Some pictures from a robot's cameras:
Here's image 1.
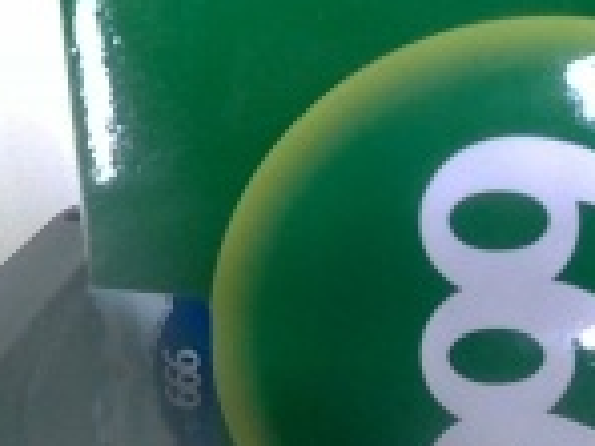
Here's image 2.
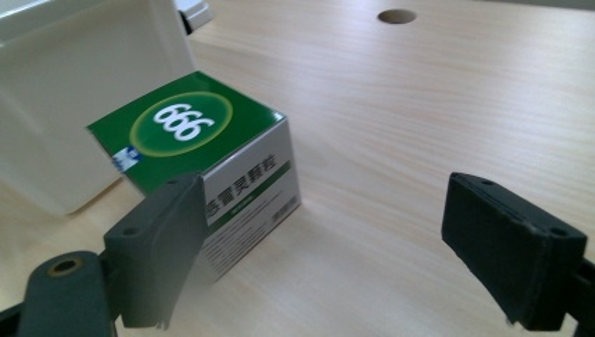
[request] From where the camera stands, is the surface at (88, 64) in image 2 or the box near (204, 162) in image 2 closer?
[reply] the box near (204, 162) in image 2
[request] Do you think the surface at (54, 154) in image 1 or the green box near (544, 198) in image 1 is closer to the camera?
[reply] the green box near (544, 198) in image 1
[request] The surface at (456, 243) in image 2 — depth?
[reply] approx. 9.2cm
